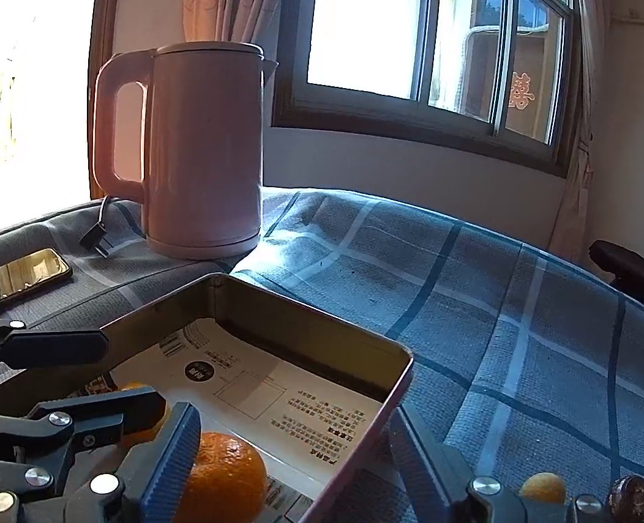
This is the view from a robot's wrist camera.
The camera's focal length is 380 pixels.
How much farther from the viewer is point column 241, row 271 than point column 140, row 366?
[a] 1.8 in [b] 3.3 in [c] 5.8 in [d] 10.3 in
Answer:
[c] 5.8 in
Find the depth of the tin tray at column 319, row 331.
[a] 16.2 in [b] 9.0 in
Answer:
[b] 9.0 in
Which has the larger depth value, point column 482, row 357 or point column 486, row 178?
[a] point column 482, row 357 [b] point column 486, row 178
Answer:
[b] point column 486, row 178
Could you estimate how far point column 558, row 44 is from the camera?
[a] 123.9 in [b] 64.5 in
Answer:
[b] 64.5 in
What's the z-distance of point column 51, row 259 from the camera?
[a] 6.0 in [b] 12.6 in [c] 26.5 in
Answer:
[b] 12.6 in
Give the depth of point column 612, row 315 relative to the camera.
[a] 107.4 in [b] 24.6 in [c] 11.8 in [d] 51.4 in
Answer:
[c] 11.8 in
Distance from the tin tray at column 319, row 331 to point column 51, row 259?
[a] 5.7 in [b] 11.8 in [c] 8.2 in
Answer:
[b] 11.8 in
